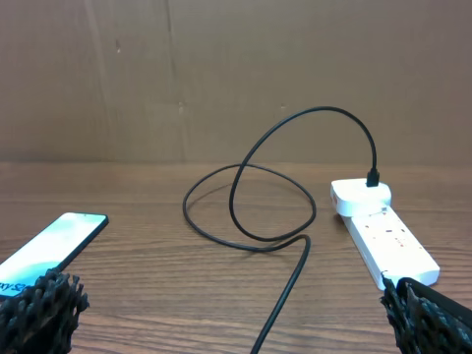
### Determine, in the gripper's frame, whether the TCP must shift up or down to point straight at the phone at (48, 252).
In the gripper frame, the vertical direction toward the phone at (48, 252) is down.

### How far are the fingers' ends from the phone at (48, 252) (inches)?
The fingertips are 15.0 inches from the phone at (48, 252).

